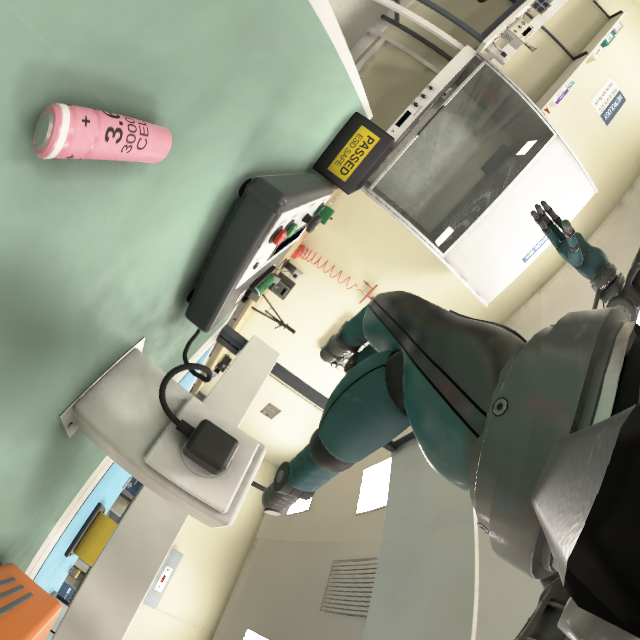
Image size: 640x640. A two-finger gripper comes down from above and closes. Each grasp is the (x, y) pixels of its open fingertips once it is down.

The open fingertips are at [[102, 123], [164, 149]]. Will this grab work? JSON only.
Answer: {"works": false, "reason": "finger_hits_object"}

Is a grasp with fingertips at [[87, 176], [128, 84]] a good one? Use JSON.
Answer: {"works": true}

